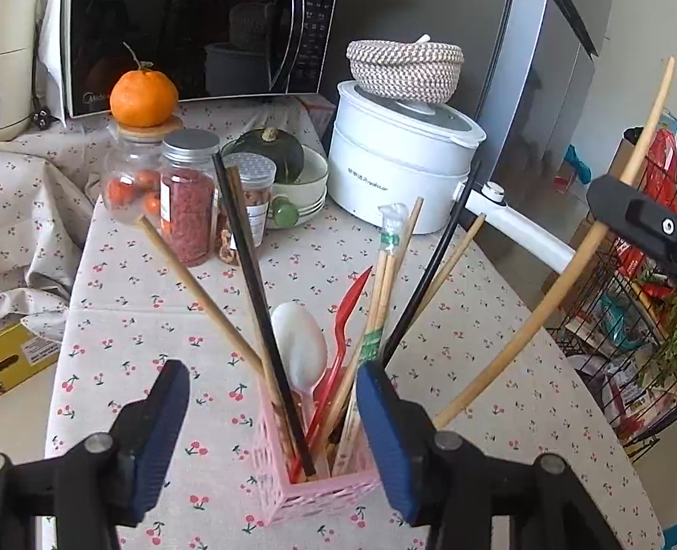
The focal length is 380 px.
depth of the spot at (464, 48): 23.4 in.
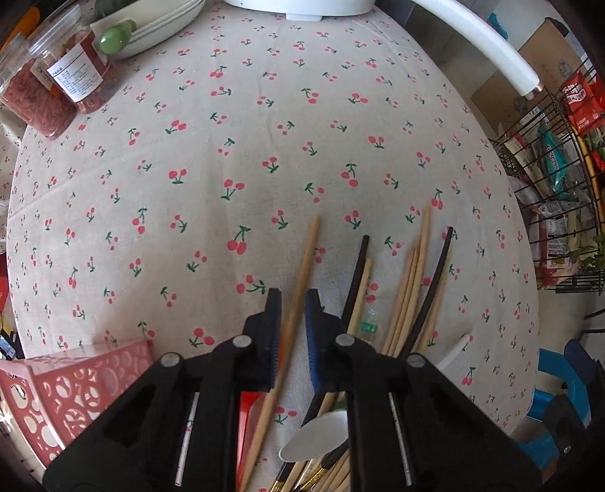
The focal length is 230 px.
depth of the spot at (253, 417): 4.6 in.
